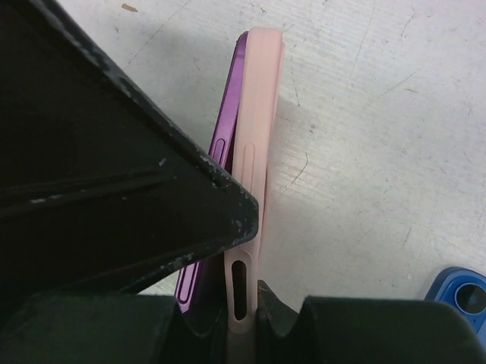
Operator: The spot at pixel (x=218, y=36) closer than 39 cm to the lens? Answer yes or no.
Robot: yes
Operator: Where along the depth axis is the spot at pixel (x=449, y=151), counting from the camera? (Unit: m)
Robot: 0.154 m
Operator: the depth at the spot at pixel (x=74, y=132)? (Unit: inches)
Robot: 2.2 in
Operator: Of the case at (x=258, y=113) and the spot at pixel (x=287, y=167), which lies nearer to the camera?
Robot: the case at (x=258, y=113)
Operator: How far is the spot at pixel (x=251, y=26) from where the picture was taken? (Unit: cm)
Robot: 16.8 cm
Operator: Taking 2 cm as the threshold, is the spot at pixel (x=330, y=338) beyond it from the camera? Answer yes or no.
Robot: yes
